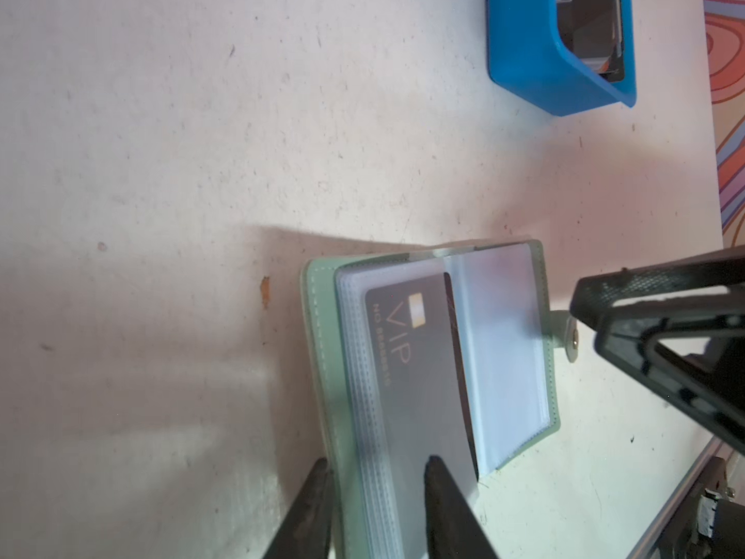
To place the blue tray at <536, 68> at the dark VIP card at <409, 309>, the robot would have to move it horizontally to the left in the image.
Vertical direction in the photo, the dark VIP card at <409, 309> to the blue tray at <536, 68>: up.
